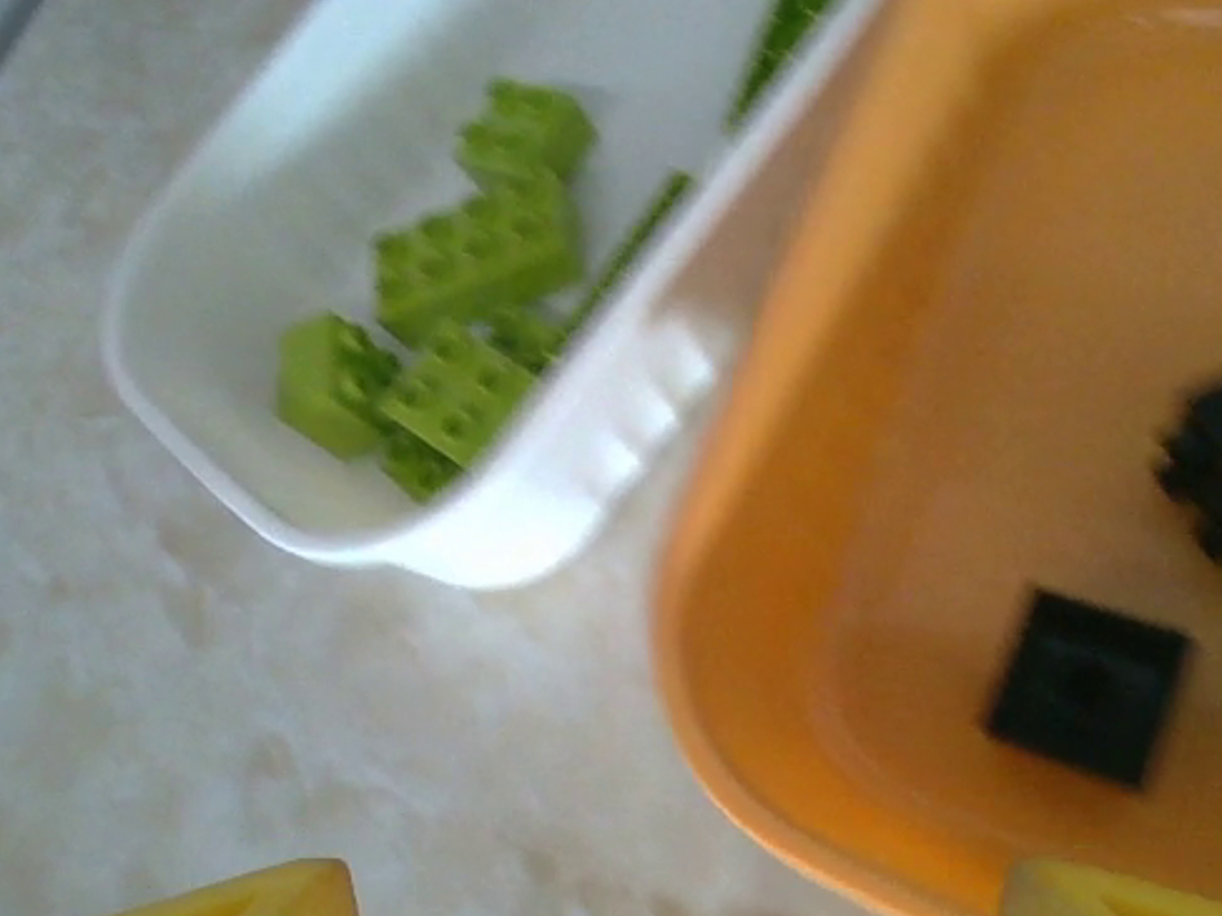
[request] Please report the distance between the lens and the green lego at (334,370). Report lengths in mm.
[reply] 283 mm, roughly.
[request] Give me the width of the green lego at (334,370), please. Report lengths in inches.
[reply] I'd put it at 1.1 in.
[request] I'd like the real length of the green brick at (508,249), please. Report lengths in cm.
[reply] 6.6 cm or so.
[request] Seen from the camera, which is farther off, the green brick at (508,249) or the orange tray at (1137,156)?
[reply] The green brick is further away.
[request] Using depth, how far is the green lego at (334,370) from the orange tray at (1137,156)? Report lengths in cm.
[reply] It's about 22.2 cm.
